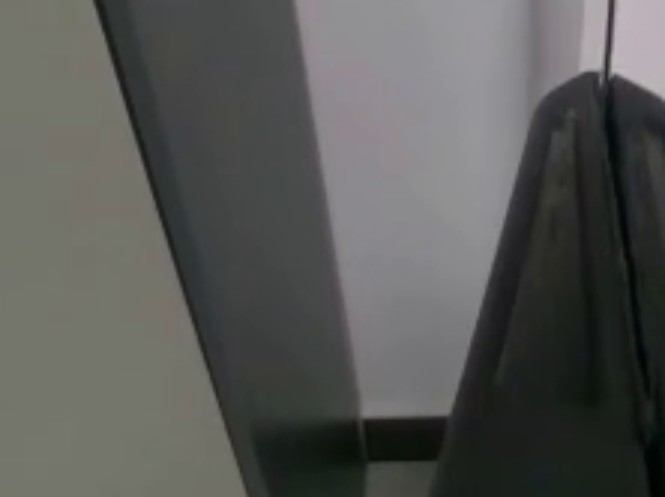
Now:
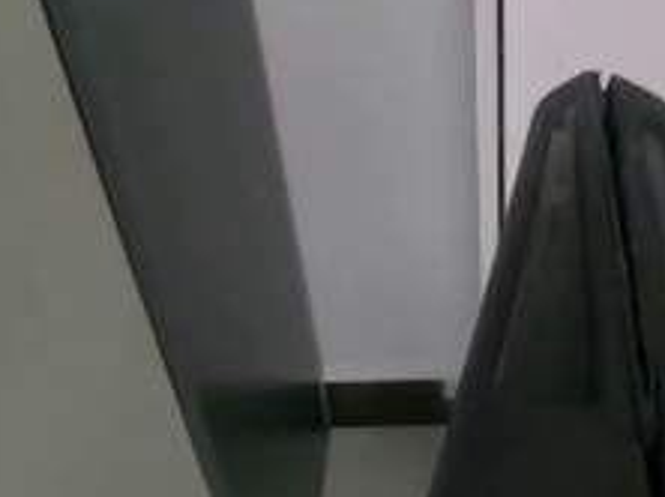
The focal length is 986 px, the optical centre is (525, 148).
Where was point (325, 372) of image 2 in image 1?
[363, 408]
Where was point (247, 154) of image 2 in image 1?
[301, 202]
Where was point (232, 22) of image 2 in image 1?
[288, 67]
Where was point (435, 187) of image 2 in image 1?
[486, 227]
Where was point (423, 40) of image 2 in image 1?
[480, 81]
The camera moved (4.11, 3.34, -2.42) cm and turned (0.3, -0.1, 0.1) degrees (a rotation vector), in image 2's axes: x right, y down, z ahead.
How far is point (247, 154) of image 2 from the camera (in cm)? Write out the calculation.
In image 1: (301, 202)
Lens distortion: small
With the camera's turn undone = (301, 202) rotated by (-0.3, 0.1, -0.1) degrees = (303, 208)
Disparity in x = 303 − 247 = 56 px
Pixels from centre = 303 − 525 = -222 px
Depth = (focal length × move right − pixels from centre × move ahead) / disparity = (986 × 4.11 − (-222) × (-2.42)) / 56 = (4052.46 − 537.24) / 56 = 3515.22 / 56 = 62.8 cm
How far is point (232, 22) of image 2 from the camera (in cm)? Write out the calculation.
In image 1: (288, 67)
Lens distortion: small
With the camera's turn undone = (288, 67) rotated by (-0.3, 0.1, -0.1) degrees = (290, 73)
Disparity in x = 290 − 232 = 58 px
Pixels from centre = 290 − 525 = -235 px
Depth = (focal length × move right − pixels from centre × move ahead) / disparity = (986 × 4.11 − (-235) × (-2.42)) / 58 = (4052.46 − 568.7) / 58 = 3483.76 / 58 = 60.1 cm
